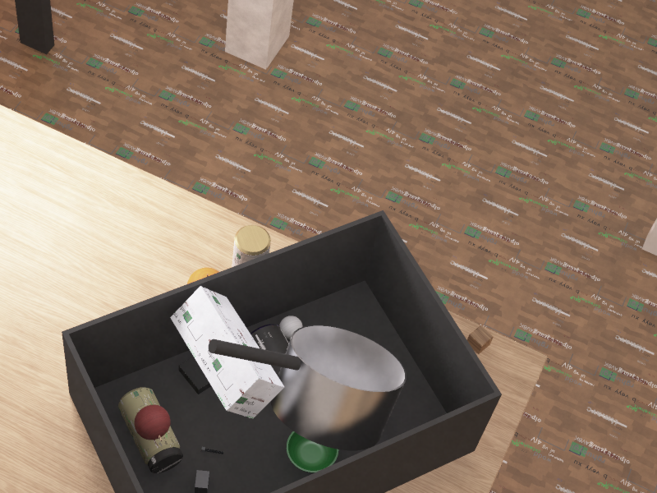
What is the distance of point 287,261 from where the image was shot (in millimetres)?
2248

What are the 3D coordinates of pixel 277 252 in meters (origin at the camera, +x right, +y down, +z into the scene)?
(-0.086, 0.011, 2.214)

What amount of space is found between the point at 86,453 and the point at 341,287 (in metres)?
0.564

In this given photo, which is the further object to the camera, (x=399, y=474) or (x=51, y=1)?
(x=51, y=1)

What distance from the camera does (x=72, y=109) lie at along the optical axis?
147.33 inches

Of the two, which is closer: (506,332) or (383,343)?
(383,343)

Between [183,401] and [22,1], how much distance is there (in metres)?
1.824

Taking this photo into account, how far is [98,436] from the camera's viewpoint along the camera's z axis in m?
2.114

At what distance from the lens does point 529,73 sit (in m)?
4.018

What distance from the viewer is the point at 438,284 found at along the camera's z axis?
3548mm

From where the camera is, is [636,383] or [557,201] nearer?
[636,383]

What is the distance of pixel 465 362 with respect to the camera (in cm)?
217.5

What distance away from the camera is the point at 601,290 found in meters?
3.597

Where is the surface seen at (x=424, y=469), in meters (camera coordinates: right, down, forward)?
(0.165, 0.385, 2.233)

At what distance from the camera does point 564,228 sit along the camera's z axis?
12.142 ft

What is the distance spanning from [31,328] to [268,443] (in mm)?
479

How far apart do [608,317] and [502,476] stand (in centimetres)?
59.0
